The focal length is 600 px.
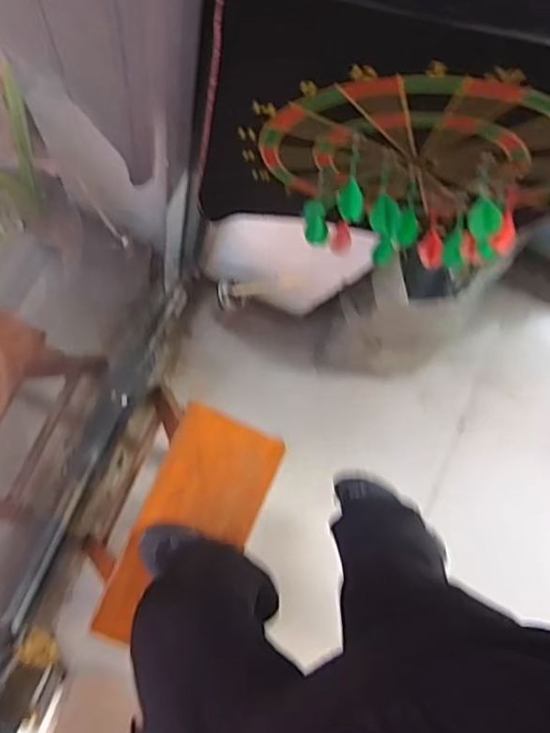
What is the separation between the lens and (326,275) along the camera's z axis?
119.9 centimetres

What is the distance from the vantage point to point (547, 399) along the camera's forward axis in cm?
171.2

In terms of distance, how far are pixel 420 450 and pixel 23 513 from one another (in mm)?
1009

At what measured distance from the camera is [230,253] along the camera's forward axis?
122.3 centimetres

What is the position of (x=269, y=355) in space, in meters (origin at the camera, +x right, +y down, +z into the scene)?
(-0.015, -0.029, 1.576)

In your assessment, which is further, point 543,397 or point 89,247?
point 543,397

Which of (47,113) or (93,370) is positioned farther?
(93,370)

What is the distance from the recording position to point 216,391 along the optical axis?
158.7cm

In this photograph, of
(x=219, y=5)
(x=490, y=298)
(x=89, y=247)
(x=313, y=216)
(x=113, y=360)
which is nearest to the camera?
(x=219, y=5)

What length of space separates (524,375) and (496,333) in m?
0.155

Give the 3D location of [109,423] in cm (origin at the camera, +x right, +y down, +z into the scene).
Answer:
(-40.2, 13.7, 145.0)

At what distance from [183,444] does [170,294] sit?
19.91 inches

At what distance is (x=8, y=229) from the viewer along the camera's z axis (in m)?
1.130

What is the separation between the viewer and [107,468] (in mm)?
1468

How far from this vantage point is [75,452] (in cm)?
143.6

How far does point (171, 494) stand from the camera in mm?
1084

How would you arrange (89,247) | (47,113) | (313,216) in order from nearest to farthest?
1. (313,216)
2. (47,113)
3. (89,247)

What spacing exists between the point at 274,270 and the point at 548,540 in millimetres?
1104

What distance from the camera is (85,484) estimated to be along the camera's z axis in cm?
144.7

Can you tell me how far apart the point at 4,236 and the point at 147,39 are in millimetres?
632

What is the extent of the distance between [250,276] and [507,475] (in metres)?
0.950

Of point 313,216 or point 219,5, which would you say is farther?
point 313,216

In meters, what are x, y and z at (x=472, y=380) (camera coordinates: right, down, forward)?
(0.530, 0.035, 1.663)
